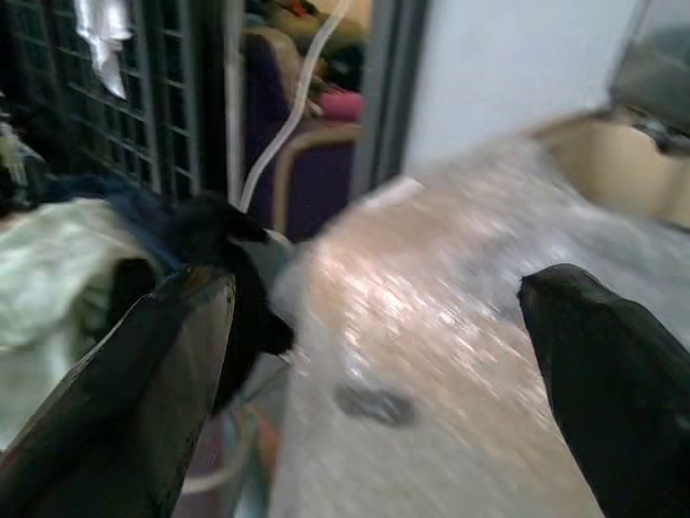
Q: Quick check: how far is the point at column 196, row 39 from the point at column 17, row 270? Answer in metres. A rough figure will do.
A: 1.01 metres
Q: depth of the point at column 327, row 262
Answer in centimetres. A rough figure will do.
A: 24 centimetres
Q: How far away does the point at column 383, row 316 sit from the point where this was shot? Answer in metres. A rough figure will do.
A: 0.21 metres
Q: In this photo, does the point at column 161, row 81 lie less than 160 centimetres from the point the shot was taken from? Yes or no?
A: yes
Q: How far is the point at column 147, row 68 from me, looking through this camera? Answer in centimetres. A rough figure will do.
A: 127 centimetres
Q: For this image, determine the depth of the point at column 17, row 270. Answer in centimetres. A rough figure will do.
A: 33 centimetres
